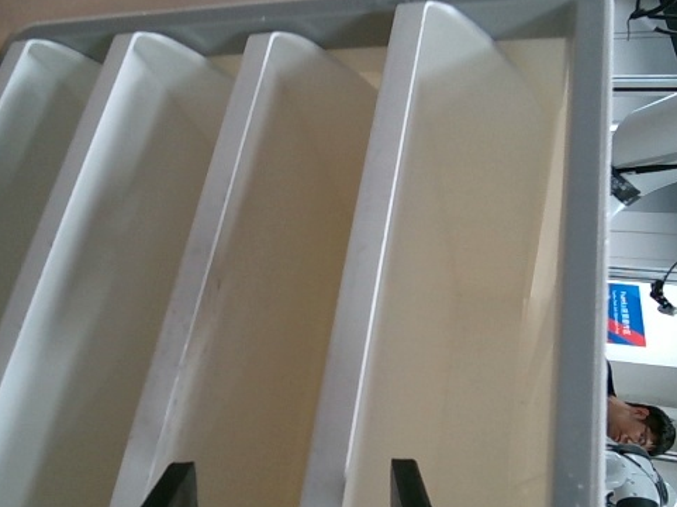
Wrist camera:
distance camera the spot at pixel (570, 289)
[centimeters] 16.0 cm
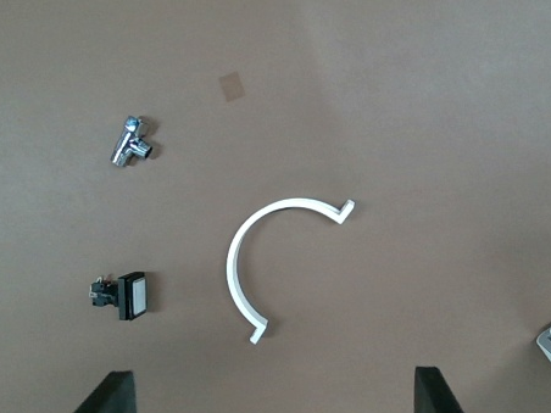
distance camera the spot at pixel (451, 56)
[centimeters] 51.5 cm
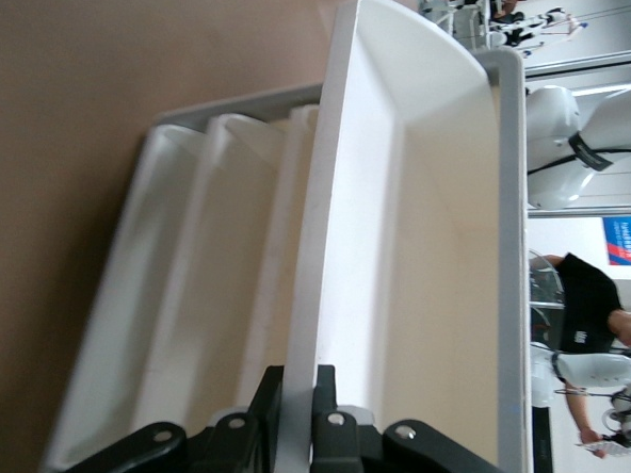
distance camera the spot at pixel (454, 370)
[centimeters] 31.0 cm
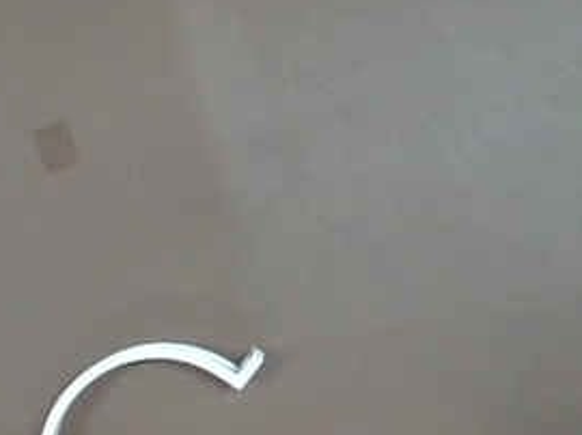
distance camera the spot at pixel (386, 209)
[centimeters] 56.6 cm
